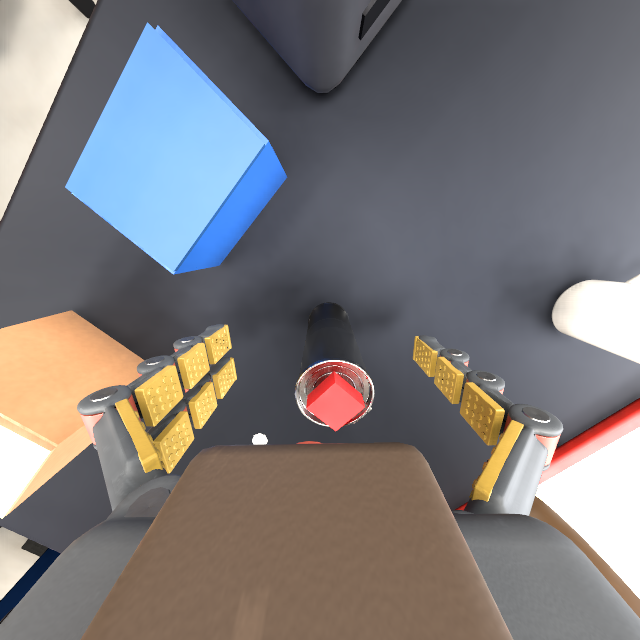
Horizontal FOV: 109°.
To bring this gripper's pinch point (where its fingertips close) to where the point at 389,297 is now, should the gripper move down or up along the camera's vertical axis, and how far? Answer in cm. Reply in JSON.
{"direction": "up", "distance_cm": 4.4}

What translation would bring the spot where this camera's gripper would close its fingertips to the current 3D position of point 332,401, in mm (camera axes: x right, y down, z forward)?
(4, 17, -59)

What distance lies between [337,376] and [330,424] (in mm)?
24

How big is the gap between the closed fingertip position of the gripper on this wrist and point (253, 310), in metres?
0.098

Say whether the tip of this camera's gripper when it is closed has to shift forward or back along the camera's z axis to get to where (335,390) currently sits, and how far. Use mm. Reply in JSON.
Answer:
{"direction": "back", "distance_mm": 61}

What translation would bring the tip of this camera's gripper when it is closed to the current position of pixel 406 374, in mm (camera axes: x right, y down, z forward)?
(94, 38, 83)

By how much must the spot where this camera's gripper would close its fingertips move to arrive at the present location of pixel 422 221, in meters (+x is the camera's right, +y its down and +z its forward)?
(0.090, -0.109, 0.034)

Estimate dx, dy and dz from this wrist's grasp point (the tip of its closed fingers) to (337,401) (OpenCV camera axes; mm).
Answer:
(7, 17, -59)

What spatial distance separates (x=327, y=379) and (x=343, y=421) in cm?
2.2

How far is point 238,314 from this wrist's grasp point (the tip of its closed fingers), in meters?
0.109

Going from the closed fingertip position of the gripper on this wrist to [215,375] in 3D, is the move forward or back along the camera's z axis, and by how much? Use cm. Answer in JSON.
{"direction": "back", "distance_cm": 2.2}

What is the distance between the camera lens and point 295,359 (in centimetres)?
24.6

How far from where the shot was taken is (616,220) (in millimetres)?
200

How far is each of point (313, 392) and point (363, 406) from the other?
0.026 m

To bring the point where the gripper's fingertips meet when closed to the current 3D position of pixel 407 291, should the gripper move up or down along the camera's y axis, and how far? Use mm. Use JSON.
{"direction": "up", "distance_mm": 50}

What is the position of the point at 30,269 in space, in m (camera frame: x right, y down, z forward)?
(-0.279, -0.049, 0.219)

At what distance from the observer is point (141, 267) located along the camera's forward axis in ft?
0.712

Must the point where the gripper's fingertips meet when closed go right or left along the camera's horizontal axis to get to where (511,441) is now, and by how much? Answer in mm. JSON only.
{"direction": "right", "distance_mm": 61}

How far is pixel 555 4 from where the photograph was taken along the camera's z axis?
15.8 centimetres

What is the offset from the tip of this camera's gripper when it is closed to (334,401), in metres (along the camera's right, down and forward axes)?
(0.005, 0.017, -0.059)
